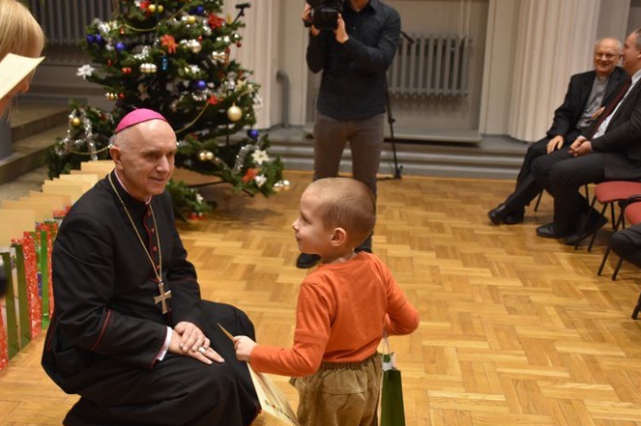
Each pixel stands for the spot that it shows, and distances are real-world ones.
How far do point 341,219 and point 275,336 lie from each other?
6.23 ft

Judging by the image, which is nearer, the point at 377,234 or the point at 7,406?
the point at 7,406

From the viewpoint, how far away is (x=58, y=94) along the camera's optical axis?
360 inches

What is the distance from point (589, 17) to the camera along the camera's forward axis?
771cm

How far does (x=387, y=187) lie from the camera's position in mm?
7143

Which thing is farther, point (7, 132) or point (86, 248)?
point (7, 132)

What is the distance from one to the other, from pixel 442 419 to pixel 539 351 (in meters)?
0.90

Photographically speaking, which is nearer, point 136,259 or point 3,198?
point 136,259

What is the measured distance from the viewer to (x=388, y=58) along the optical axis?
4.56m

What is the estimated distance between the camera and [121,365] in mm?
2547

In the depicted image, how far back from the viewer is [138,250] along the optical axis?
261 cm

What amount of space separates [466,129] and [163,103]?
4.06 m

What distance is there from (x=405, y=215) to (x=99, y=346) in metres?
4.00

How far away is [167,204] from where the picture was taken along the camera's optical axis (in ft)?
9.35

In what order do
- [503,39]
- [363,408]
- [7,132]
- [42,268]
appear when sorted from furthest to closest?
[503,39] → [7,132] → [42,268] → [363,408]

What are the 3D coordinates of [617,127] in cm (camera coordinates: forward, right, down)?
(546, 210, -61)

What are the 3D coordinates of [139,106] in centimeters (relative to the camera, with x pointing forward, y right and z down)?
(561, -131, -77)

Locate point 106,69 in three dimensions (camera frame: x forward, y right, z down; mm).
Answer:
(5458, -1502, -1013)

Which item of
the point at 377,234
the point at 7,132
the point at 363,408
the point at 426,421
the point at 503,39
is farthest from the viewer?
the point at 503,39

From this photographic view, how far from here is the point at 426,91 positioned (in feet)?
28.2

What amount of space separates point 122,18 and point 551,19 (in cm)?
441

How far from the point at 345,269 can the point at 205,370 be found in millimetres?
738

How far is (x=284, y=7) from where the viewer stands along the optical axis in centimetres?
851
